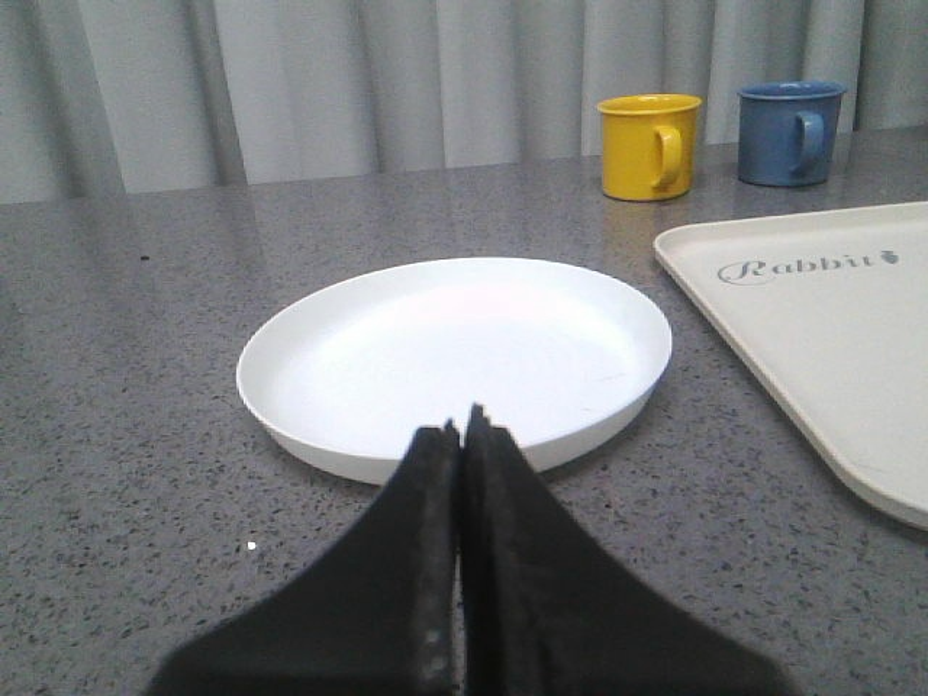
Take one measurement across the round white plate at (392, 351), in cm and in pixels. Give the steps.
True size: about 17.3 cm
Opposite edges: (239, 386), (670, 349)
Size in pixels = sqrt((670 - 239)^2 + (386 - 349)^2) = 433 px
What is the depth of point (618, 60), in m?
0.68
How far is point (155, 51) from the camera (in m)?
0.66
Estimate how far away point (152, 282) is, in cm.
46.9
